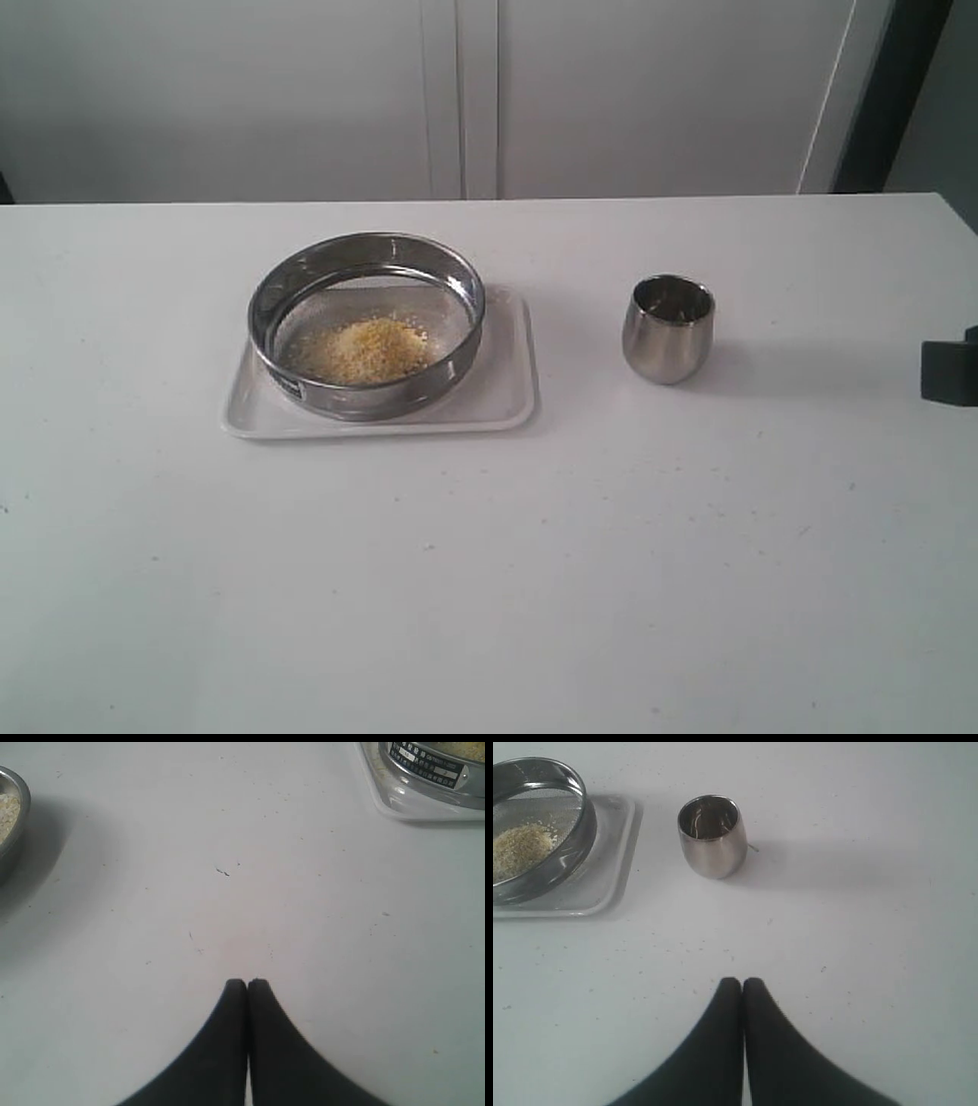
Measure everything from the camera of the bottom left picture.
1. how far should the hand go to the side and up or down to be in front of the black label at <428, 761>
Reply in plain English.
Aiming the tool tip at the black label at <428, 761> without moving forward requires 17.2 cm right and 7.6 cm up.
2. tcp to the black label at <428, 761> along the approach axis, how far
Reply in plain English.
To be level with the black label at <428, 761>, the gripper must still advance 27.4 cm.
